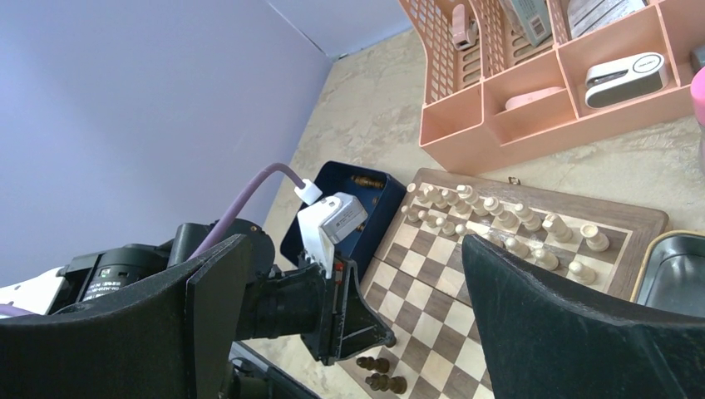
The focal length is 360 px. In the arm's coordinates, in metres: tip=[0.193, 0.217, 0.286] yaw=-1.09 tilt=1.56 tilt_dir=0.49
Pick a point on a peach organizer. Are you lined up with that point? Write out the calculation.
Peach organizer: at (478, 137)
Going straight down, the gripper lands at: (562, 359)
Error right in the picture ≈ -0.001 m
Error up in the picture ≈ 0.230 m
Picture right, in the arm's axes = (cos(yaw), sin(yaw)) = (cos(-1.09), sin(-1.09)) = (0.462, -0.887)
Picture up, in the arm's axes = (-sin(yaw), cos(yaw)) = (0.887, 0.462)
Move = error right · picture right + error up · picture up = -0.001 · (0.462, -0.887) + 0.230 · (0.887, 0.462) = (0.204, 0.107) m
New position = tip + move = (0.193, 0.217) + (0.204, 0.107) = (0.397, 0.324) m
Distance to move = √(0.204² + 0.107²) = 0.230 m
Lined up (within 0.02 m)? 0.230 ≥ 0.02, so no
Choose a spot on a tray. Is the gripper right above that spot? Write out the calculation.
Tray: at (669, 288)
Going straight down, the gripper lands at: (562, 359)
Error right in the picture ≈ 0.089 m
Error up in the picture ≈ 0.039 m
Picture right, in the arm's axes = (cos(yaw), sin(yaw)) = (cos(-1.09), sin(-1.09)) = (0.462, -0.887)
Picture up, in the arm's axes = (-sin(yaw), cos(yaw)) = (0.887, 0.462)
Move = error right · picture right + error up · picture up = 0.089 · (0.462, -0.887) + 0.039 · (0.887, 0.462) = (0.076, -0.061) m
New position = tip + move = (0.193, 0.217) + (0.076, -0.061) = (0.269, 0.156) m
Distance to move = √(0.076² + (-0.061)²) = 0.097 m
Lined up (within 0.02 m)? 0.097 ≥ 0.02, so no
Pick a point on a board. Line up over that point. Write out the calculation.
Board: at (415, 286)
Going straight down, the gripper lands at: (562, 359)
Error right in the picture ≈ -0.135 m
Error up in the picture ≈ 0.108 m
Picture right, in the arm's axes = (cos(yaw), sin(yaw)) = (cos(-1.09), sin(-1.09)) = (0.462, -0.887)
Picture up, in the arm's axes = (-sin(yaw), cos(yaw)) = (0.887, 0.462)
Move = error right · picture right + error up · picture up = -0.135 · (0.462, -0.887) + 0.108 · (0.887, 0.462) = (0.033, 0.170) m
New position = tip + move = (0.193, 0.217) + (0.033, 0.170) = (0.226, 0.387) m
Distance to move = √(0.033² + 0.170²) = 0.173 m
Lined up to begin with (within 0.02 m)? 0.173 ≥ 0.02, so no
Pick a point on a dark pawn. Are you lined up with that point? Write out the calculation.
Dark pawn: at (377, 365)
Going straight down, the gripper lands at: (562, 359)
Error right in the picture ≈ -0.188 m
Error up in the picture ≈ 0.025 m
Picture right, in the arm's axes = (cos(yaw), sin(yaw)) = (cos(-1.09), sin(-1.09)) = (0.462, -0.887)
Picture up, in the arm's axes = (-sin(yaw), cos(yaw)) = (0.887, 0.462)
Move = error right · picture right + error up · picture up = -0.188 · (0.462, -0.887) + 0.025 · (0.887, 0.462) = (-0.065, 0.178) m
New position = tip + move = (0.193, 0.217) + (-0.065, 0.178) = (0.128, 0.395) m
Distance to move = √((-0.065)² + 0.178²) = 0.189 m
Lined up (within 0.02 m)? 0.189 ≥ 0.02, so no
